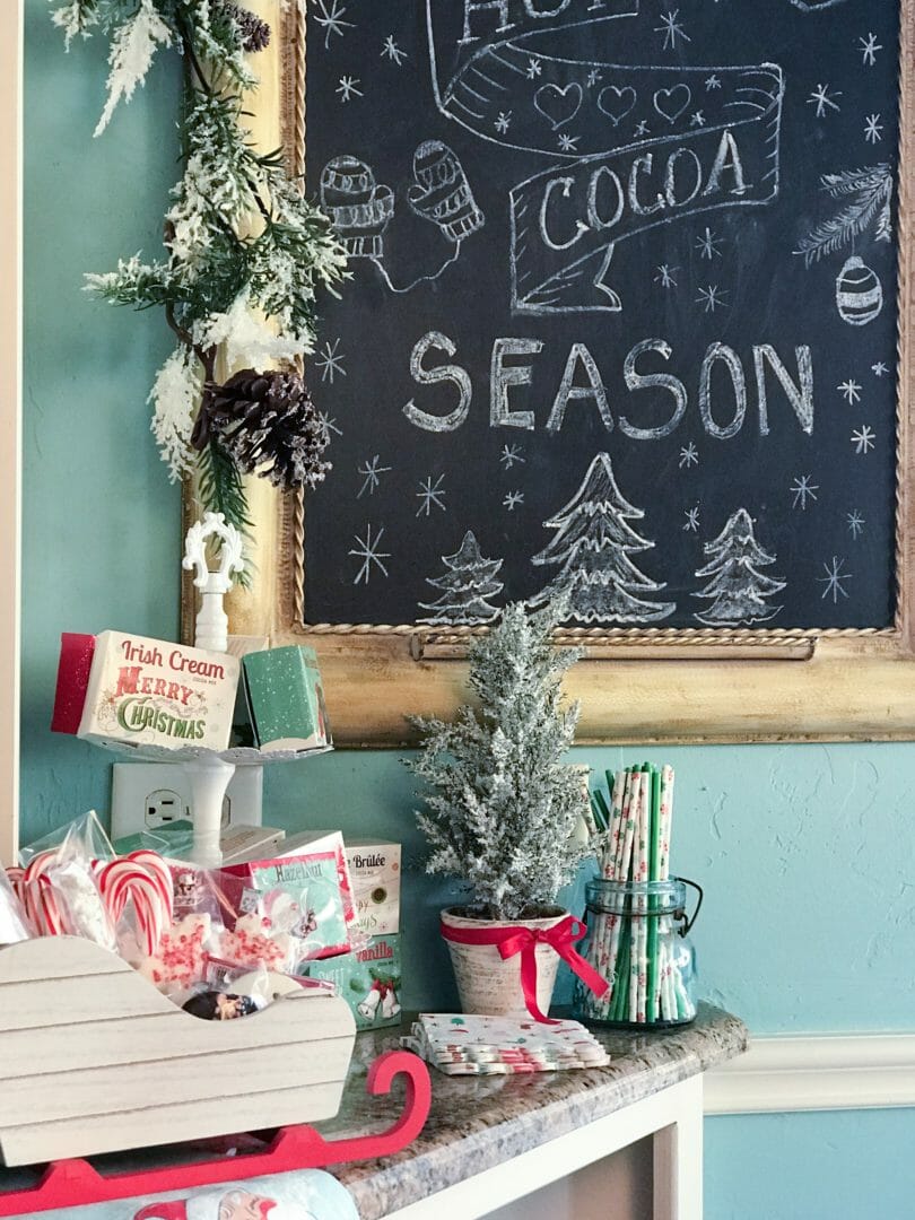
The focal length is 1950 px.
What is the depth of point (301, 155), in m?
1.64
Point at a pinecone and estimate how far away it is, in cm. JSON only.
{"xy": [268, 427], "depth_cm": 151.7}
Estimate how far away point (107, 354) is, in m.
1.59
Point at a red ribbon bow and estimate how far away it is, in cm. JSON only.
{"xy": [529, 953], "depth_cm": 153.3}
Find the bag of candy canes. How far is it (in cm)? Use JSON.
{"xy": [66, 882], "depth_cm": 124.5}
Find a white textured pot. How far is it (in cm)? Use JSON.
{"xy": [497, 970], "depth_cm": 154.6}
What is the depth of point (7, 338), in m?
1.41
